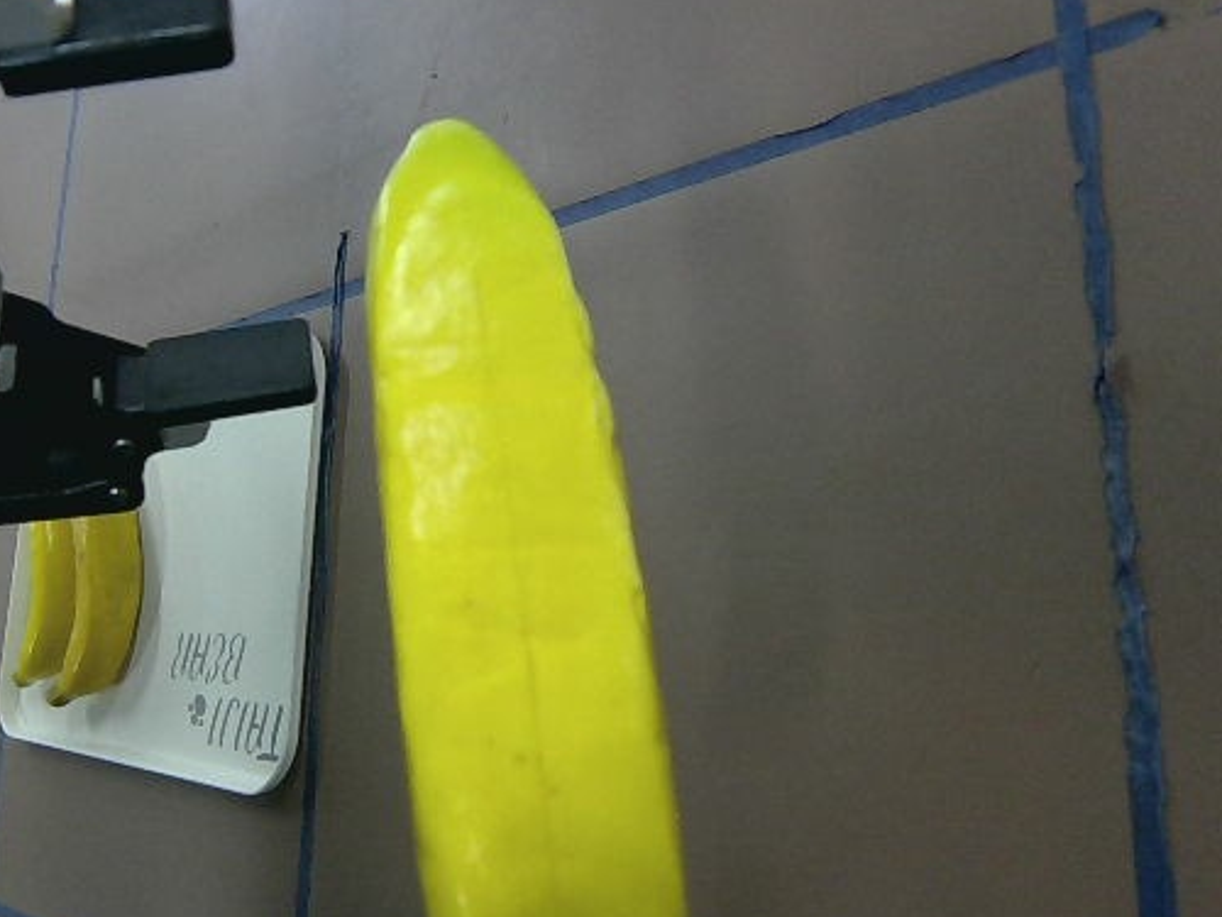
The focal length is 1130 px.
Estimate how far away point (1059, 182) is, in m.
0.374
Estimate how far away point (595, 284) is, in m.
0.517
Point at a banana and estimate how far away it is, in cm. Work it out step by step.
Pixel: (541, 778)
Edge pixels: (388, 574), (633, 544)
Size in pixels = √((633 − 388)² + (574 − 544)²) = 247 px
Physical size ≈ 2.7 cm
Depth = focal length × physical size / size in pixels = 1130 × 2.7 / 247 = 12.4 cm
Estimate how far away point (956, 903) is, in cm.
35.7
